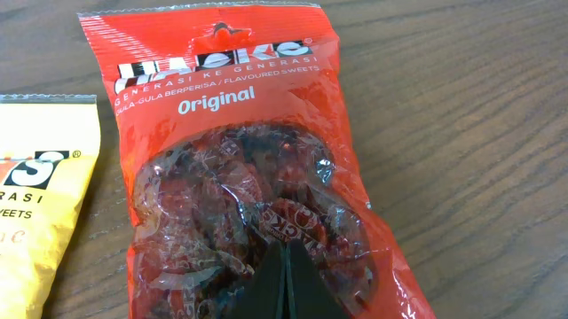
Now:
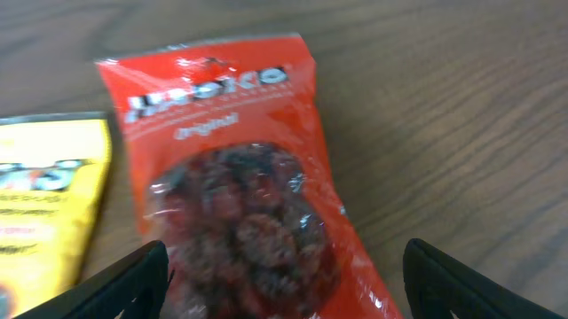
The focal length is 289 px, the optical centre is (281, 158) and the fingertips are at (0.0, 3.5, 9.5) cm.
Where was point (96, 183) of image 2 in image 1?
[81, 180]
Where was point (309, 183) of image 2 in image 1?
[339, 174]
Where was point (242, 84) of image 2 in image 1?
[257, 55]
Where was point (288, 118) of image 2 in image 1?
[314, 96]
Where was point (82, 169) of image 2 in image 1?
[65, 162]
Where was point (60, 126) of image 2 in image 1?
[41, 109]
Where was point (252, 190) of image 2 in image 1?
[274, 173]
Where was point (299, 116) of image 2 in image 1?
[326, 95]
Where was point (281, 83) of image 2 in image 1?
[304, 56]
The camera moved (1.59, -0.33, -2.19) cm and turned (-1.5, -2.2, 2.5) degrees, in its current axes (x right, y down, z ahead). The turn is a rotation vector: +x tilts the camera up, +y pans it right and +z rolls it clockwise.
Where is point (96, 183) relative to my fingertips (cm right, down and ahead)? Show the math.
Same point in image 1: (81, 180)
Lens distortion: small
Corrected for the turn = (81, 180) rotated by (1.5, 2.2, -2.5) degrees = (98, 180)
Parallax in y = 180 - 183 = -3 px, too small to triangulate
Estimated depth ≈ 14.7 cm
Right of the camera = (x - centre x) · depth / focal length = (96 - 281) · 14.7 / 289 = -9.4 cm
Down from the camera = (y - centre y) · depth / focal length = (183 - 158) · 14.7 / 289 = 1.3 cm
Offset = (right, down, depth) - fingertips = (-9.4, 1.3, 14.7) - (0.0, 3.5, 9.5) = (-9.4, -2.2, 5.2) cm
Would the fingertips close on that exact spot? no
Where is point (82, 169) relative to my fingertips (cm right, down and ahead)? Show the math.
Same point in image 1: (65, 162)
Lens distortion: small
Corrected for the turn = (65, 162) rotated by (1.5, 2.2, -2.5) degrees = (82, 163)
Parallax in y = 163 - 169 = -6 px, too small to triangulate
Estimated depth ≈ 14.6 cm
Right of the camera ≈ -10.2 cm
Down from the camera ≈ 0.6 cm
Offset = (right, down, depth) - fingertips = (-10.2, 0.6, 14.6) - (0.0, 3.5, 9.5) = (-10.2, -2.9, 5.1) cm
Would the fingertips close on that exact spot? no
